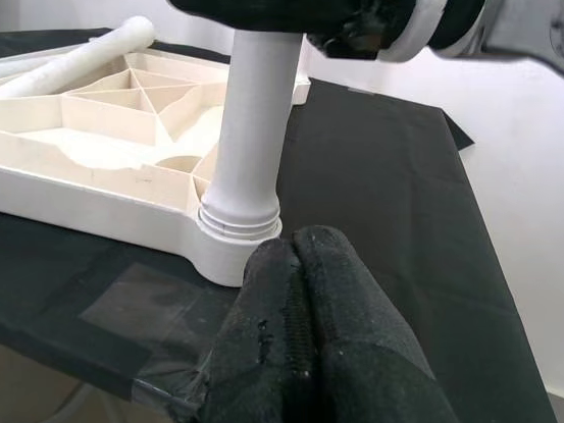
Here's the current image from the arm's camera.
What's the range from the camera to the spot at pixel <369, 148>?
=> Looks like 0.521 meters.
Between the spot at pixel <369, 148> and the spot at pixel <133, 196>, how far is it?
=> I get 0.343 meters.
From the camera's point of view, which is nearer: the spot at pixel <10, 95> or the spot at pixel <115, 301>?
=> The spot at pixel <115, 301> is the nearer one.
